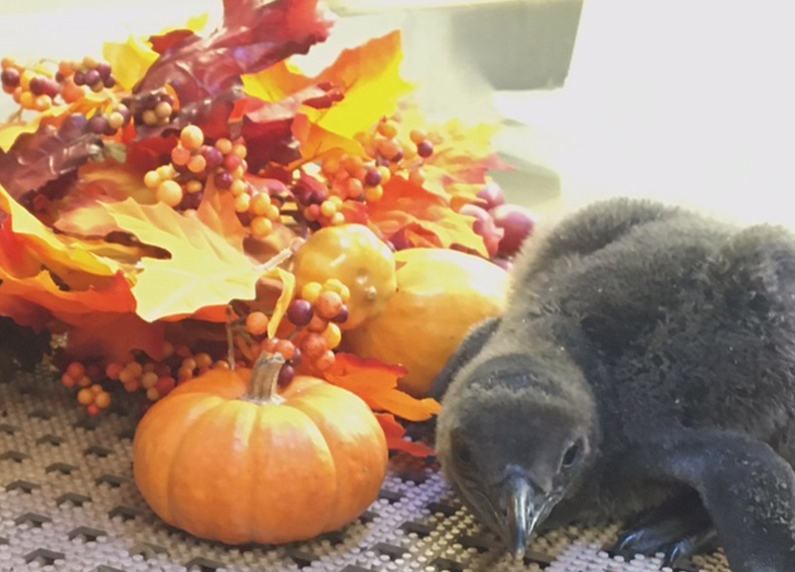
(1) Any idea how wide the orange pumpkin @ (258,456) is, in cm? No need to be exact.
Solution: 9 centimeters.
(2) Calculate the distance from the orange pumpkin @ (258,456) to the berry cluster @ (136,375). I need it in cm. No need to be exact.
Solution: 10 centimeters.
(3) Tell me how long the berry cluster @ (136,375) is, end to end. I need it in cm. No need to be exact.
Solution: 6 centimeters.
